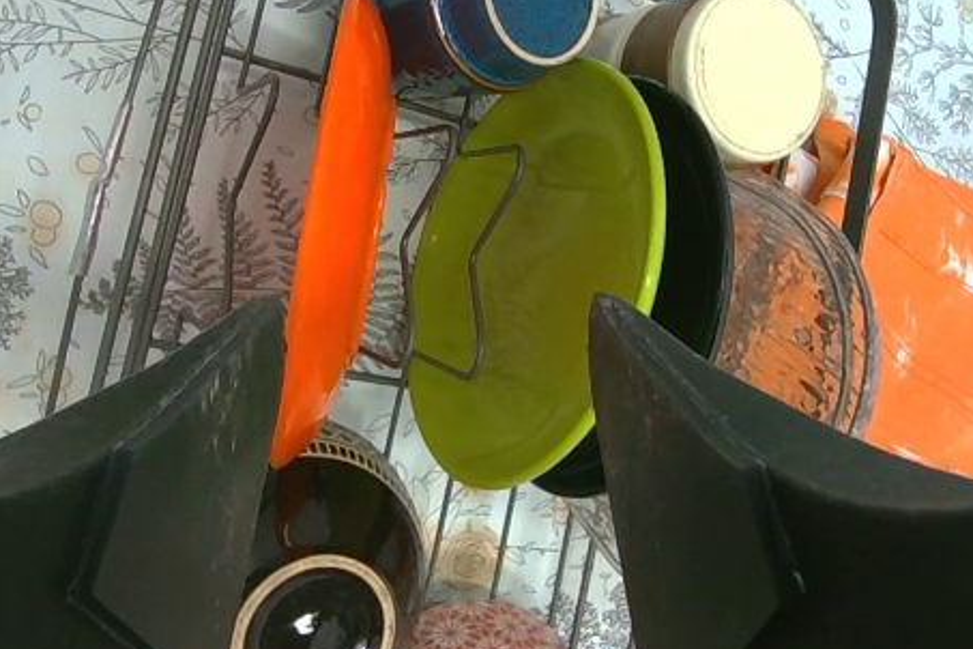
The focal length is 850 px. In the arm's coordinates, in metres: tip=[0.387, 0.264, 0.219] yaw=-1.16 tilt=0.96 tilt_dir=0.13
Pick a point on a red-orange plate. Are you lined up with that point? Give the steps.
Red-orange plate: pixel (344, 209)
Going straight down, the gripper lands at: (334, 290)
Error right in the image ≈ 0.002 m
Error up in the image ≈ 0.021 m
Image right, in the arm's axes = (cos(yaw), sin(yaw)) = (cos(-1.16), sin(-1.16)) = (0.399, -0.917)
Image up, in the arm's axes = (-sin(yaw), cos(yaw)) = (0.917, 0.399)
Move = error right * image right + error up * image up = 0.002 * (0.399, -0.917) + 0.021 * (0.917, 0.399) = (0.020, 0.007) m
New position = tip + move = (0.387, 0.264) + (0.020, 0.007) = (0.407, 0.271) m
Distance to move = sqrt(0.020^2 + 0.007^2) = 0.021 m
Lined up (within 0.02 m)? 0.021 >= 0.02, so no
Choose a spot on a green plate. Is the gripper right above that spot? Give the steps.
Green plate: pixel (578, 231)
Going straight down, the gripper lands at: (334, 290)
Error right in the image ≈ 0.080 m
Error up in the image ≈ 0.015 m
Image right, in the arm's axes = (cos(yaw), sin(yaw)) = (cos(-1.16), sin(-1.16)) = (0.399, -0.917)
Image up, in the arm's axes = (-sin(yaw), cos(yaw)) = (0.917, 0.399)
Move = error right * image right + error up * image up = 0.080 * (0.399, -0.917) + 0.015 * (0.917, 0.399) = (0.046, -0.067) m
New position = tip + move = (0.387, 0.264) + (0.046, -0.067) = (0.433, 0.197) m
Distance to move = sqrt(0.046^2 + (-0.067)^2) = 0.081 m
Lined up (within 0.02 m)? 0.081 >= 0.02, so no
